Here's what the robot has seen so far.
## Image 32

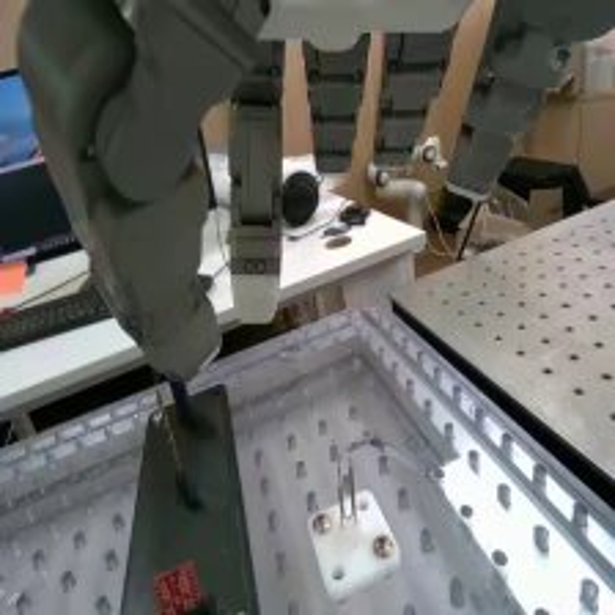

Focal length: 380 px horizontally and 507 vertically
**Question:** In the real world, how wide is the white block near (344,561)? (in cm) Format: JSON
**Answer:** {"estimate_cm": 4.1}

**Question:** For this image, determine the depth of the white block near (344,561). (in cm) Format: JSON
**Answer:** {"estimate_cm": 18.8}

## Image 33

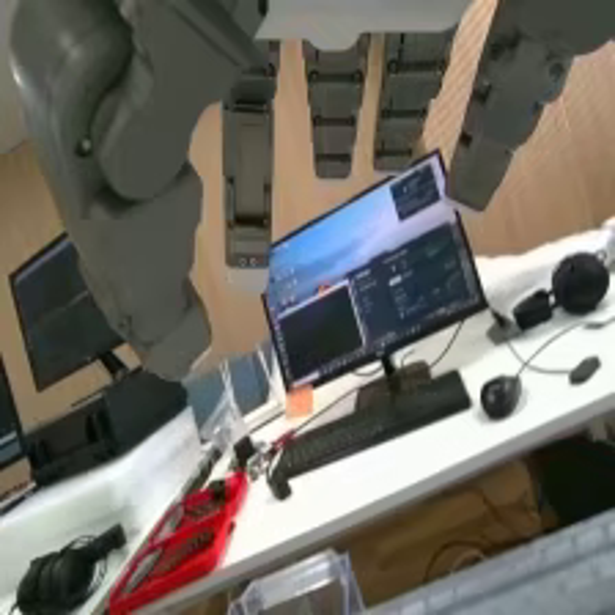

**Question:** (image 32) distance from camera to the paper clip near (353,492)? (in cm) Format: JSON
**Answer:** {"estimate_cm": 21.5}

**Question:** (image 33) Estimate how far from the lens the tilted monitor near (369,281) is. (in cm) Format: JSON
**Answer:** {"estimate_cm": 97.5}

